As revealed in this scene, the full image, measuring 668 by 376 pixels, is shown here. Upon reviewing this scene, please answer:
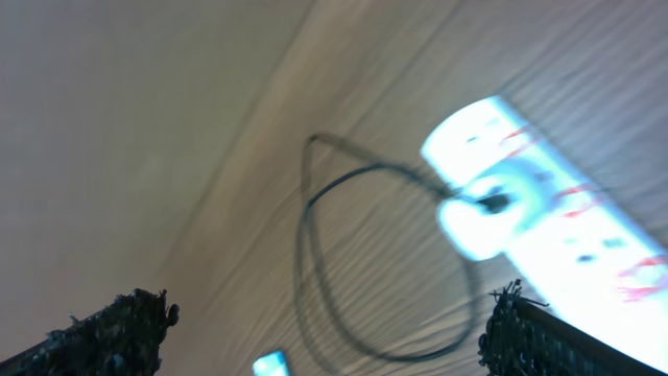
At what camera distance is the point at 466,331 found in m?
0.289

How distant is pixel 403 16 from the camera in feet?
1.085

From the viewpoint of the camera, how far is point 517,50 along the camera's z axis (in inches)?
10.28

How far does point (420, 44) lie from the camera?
31.9cm

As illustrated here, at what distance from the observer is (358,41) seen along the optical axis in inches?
14.63

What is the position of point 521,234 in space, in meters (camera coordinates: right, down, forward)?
(0.121, 0.030, 0.215)

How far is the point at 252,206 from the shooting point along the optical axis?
51.8cm

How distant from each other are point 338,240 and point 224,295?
0.292 m

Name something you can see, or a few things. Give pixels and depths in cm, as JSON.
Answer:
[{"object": "socket", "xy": [564, 230], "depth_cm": 21.9}]

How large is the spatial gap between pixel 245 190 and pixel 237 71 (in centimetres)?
17.7

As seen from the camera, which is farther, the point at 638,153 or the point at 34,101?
the point at 34,101

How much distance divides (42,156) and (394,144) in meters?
0.440

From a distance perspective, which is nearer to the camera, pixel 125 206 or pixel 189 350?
pixel 125 206

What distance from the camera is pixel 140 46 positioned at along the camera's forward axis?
1.216 feet

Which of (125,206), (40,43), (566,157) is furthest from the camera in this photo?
(125,206)

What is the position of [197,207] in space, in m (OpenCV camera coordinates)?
(-0.254, 0.040, 0.648)

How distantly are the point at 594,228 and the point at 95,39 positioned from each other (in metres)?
0.463

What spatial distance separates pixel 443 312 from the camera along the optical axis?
1.000 feet
